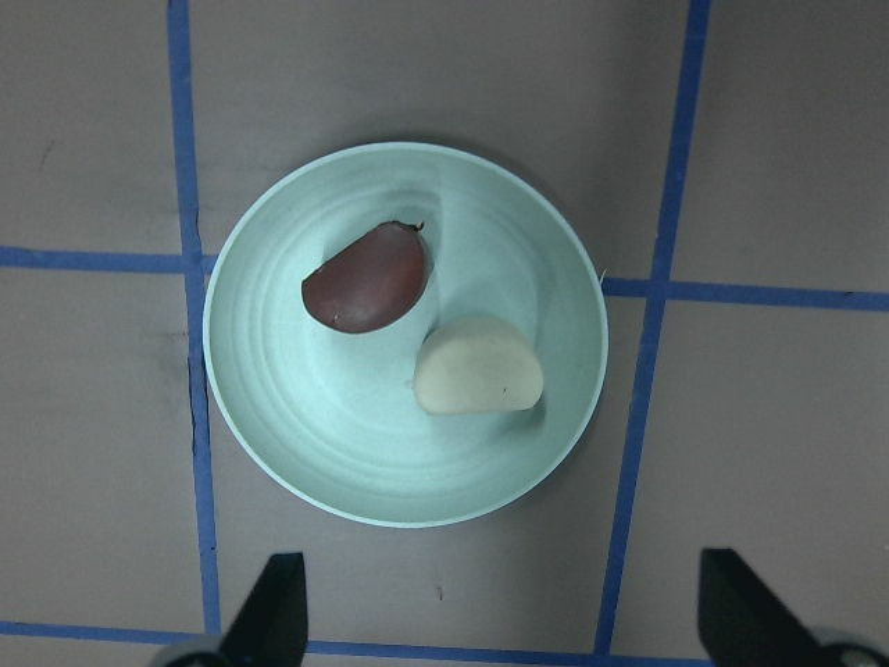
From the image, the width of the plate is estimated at 7.7 in.
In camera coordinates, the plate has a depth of 13.7 in.
